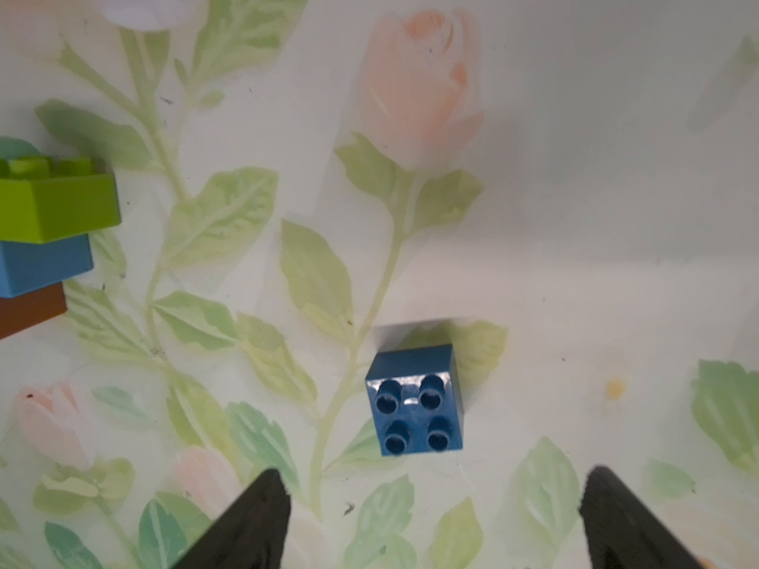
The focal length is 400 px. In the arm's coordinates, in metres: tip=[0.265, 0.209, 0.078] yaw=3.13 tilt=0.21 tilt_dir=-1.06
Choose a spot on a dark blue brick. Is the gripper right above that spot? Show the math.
Dark blue brick: at (416, 406)
Going straight down, the gripper lands at: (455, 347)
Gap right in the picture ≈ -0.013 m
Gap up in the picture ≈ -0.015 m
Picture right, in the arm's axes = (cos(yaw), sin(yaw)) = (cos(3.13), sin(3.13)) = (-1.000, 0.012)
Picture up, in the arm's axes = (-sin(yaw), cos(yaw)) = (-0.012, -1.000)
Move = gap right × picture right + gap up × picture up = -0.013 × (-1.000, 0.012) + (-0.015) × (-0.012, -1.000) = (0.013, 0.015) m
Goal = tip + move = (0.265, 0.209) + (0.013, 0.015) = (0.278, 0.224) m
Distance to move = √(0.013² + 0.015²) = 0.01985 m
Lined up (within 0.02 m)? 0.01985 < 0.02, so yes
